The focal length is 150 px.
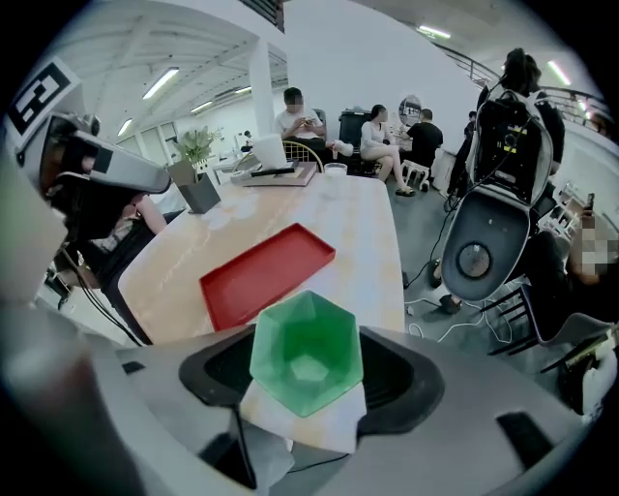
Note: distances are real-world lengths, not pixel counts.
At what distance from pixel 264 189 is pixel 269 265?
31.9 cm

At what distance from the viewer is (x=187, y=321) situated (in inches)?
6.35

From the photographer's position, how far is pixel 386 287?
186 mm

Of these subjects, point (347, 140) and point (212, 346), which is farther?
point (347, 140)

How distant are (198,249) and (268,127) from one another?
94.08 inches

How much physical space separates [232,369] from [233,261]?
18.0 cm

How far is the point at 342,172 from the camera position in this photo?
0.32 meters

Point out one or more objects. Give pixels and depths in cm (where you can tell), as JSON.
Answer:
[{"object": "red tray", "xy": [267, 274], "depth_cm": 20.9}, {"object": "green cup", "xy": [307, 355]}]

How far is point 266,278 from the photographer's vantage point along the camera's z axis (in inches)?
8.05

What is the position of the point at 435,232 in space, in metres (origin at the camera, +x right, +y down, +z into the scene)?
(1.348, -0.203, 1.285)

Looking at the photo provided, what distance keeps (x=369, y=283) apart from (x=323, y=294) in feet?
0.22

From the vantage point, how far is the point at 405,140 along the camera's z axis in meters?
1.77

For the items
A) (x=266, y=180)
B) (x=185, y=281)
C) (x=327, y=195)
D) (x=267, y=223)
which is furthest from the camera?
(x=266, y=180)

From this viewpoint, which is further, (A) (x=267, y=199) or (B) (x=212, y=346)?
(A) (x=267, y=199)

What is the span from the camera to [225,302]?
0.18 metres

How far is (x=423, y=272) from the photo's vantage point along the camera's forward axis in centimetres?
97.3

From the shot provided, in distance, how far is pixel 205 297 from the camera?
0.18 meters

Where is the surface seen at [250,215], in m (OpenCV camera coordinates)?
(-0.146, -0.088, 0.334)
